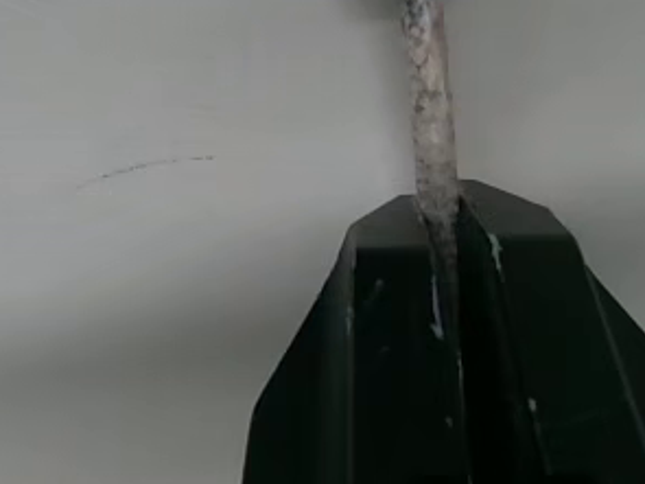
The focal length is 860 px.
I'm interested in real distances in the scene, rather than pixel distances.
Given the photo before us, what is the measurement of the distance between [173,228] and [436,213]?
0.109 ft

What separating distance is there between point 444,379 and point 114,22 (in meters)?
0.068

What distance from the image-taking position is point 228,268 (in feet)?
0.348

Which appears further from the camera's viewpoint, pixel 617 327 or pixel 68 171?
pixel 68 171

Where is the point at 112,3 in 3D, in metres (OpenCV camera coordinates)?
(-0.027, -0.030, 0.108)

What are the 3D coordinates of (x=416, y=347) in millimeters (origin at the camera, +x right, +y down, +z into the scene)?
(7, 8, 66)

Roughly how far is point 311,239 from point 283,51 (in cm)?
2.4

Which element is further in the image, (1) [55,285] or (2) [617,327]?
(1) [55,285]

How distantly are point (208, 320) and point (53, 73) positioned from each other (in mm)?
37

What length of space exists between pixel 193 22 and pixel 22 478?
0.191 ft

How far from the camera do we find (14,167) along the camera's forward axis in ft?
0.347

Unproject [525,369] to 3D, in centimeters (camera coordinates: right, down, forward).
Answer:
(1.5, 0.9, 6.5)

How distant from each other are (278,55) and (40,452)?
2.17 inches

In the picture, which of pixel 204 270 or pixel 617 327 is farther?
pixel 204 270

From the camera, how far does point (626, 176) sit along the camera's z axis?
109mm

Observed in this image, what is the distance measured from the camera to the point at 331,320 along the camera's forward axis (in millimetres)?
71

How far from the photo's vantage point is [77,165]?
0.106 meters

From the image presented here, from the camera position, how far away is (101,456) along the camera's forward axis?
0.104 meters

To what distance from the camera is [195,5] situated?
0.355ft

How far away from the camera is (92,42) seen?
0.353ft

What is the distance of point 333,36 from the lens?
10.8cm
